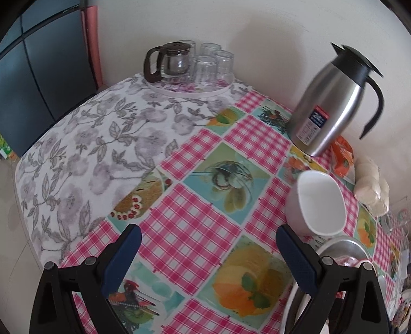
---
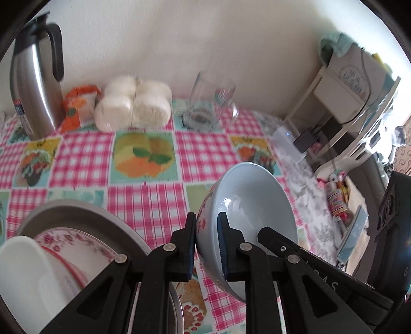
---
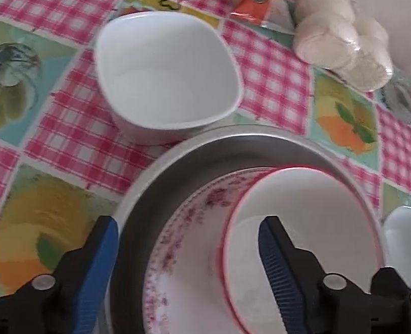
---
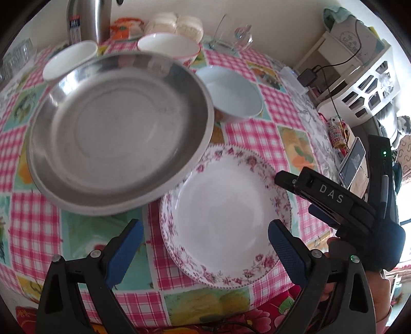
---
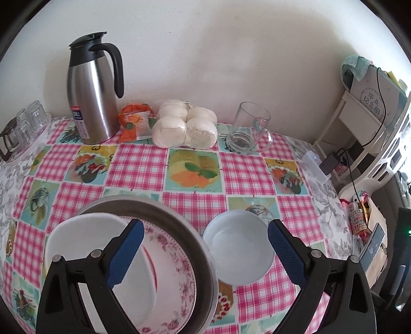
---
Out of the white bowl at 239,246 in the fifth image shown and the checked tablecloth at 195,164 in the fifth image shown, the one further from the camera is the checked tablecloth.
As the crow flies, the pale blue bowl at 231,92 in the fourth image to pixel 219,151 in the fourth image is 12.2 centimeters.
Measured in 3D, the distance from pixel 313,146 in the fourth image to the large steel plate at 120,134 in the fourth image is 41.6 centimeters.
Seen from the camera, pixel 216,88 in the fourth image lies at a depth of 23.5 centimeters.
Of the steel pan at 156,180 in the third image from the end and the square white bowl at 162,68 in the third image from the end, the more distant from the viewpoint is the square white bowl.
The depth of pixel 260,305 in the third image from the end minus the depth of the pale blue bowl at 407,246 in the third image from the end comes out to -7.4 centimeters.
